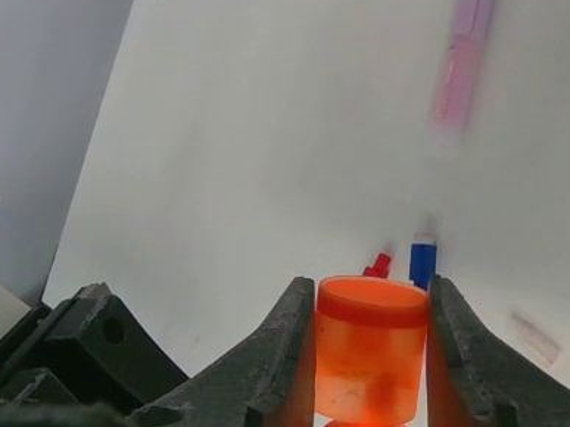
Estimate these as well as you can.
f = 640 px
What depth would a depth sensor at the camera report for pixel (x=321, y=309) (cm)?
14.0

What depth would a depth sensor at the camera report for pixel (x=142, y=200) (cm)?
59.3

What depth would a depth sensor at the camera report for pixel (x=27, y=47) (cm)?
67.1

